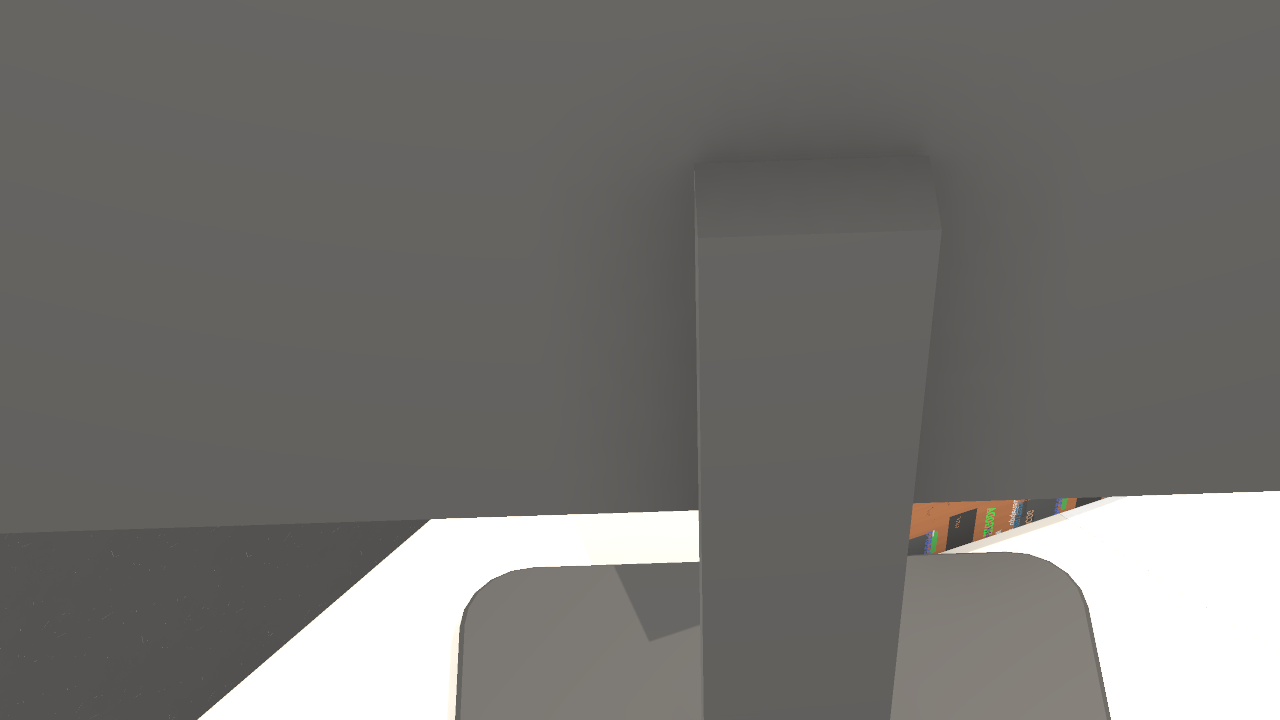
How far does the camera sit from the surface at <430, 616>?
74.9 cm
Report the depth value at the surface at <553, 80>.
47.4 cm
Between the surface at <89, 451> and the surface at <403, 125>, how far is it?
14.7 cm
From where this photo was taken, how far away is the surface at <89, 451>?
56.5 cm
